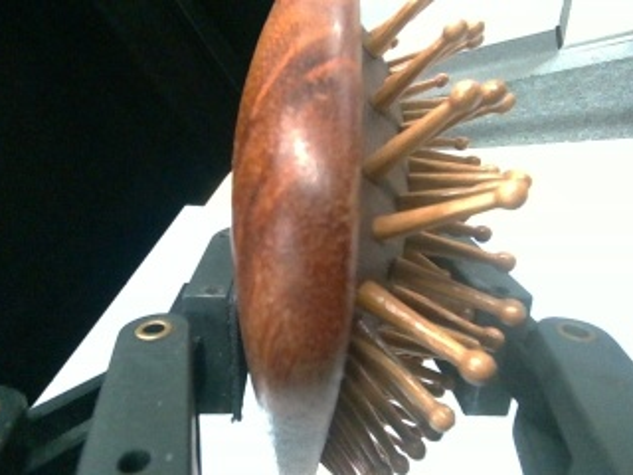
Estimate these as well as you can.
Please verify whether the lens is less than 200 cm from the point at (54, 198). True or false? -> true
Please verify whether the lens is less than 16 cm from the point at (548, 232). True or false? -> false
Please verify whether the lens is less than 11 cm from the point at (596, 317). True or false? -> false
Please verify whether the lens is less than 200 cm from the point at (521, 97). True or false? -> true
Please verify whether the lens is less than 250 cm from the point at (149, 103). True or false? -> true
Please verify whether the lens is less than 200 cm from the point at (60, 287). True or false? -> true
